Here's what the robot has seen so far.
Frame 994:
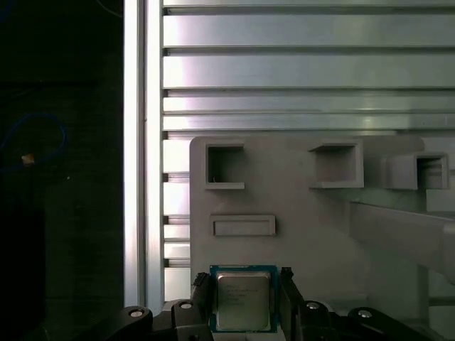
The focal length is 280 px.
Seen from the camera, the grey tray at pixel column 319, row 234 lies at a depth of 256 millimetres.
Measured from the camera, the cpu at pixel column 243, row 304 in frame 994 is 152 millimetres away.
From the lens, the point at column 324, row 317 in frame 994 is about 102 millimetres away.
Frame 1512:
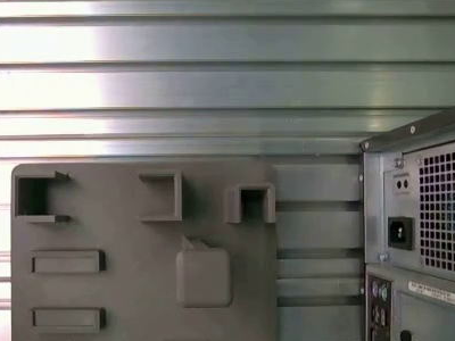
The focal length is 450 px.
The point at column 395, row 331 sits 325 millimetres from the camera.
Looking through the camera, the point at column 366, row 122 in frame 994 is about 266 millimetres away.
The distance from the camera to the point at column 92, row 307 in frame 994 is 1102 millimetres.
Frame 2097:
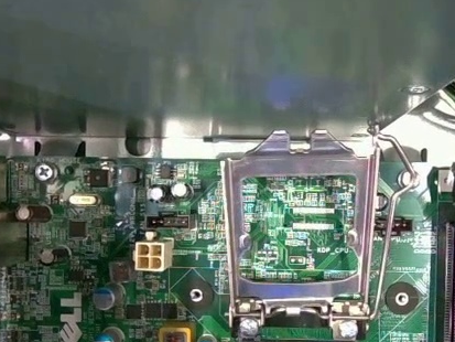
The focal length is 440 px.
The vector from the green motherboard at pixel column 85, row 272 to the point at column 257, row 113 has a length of 90 millimetres.
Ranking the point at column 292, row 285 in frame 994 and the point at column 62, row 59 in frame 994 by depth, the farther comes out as the point at column 62, row 59 in frame 994.
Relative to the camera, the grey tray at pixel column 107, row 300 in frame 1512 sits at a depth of 355 millimetres.
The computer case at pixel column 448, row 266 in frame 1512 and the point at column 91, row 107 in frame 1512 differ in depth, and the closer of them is the computer case at pixel column 448, row 266 in frame 1512.
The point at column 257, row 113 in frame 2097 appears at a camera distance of 123 millimetres.
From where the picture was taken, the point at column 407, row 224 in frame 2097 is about 144 millimetres away.
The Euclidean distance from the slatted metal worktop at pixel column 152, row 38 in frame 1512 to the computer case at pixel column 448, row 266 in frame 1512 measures 280 millimetres.
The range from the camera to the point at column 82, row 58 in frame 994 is 1125 millimetres.
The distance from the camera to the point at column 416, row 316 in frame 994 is 256 millimetres.
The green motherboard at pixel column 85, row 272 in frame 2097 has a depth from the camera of 163 millimetres.
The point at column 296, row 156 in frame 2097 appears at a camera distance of 133 millimetres.
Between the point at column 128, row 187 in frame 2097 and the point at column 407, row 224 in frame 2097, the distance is 100 millimetres.
